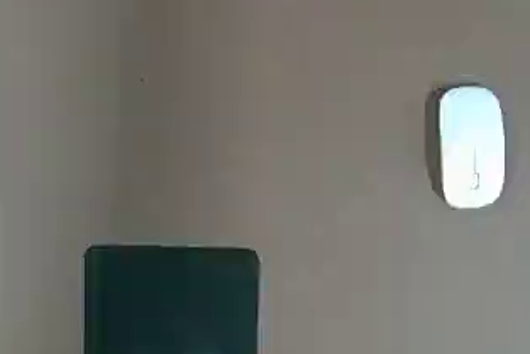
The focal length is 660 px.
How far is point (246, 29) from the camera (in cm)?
60.9
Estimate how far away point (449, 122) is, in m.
0.608
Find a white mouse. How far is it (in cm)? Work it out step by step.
Position in the image: (469, 109)
Opposite edges: (472, 87), (472, 207)
Apparent size = 207 − 87 = 120 px
Real size ≈ 11.2 cm
Depth = focal length × real size / apparent size = 660 × 11.2 / 120 = 61.6 cm
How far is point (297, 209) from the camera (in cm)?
61.8
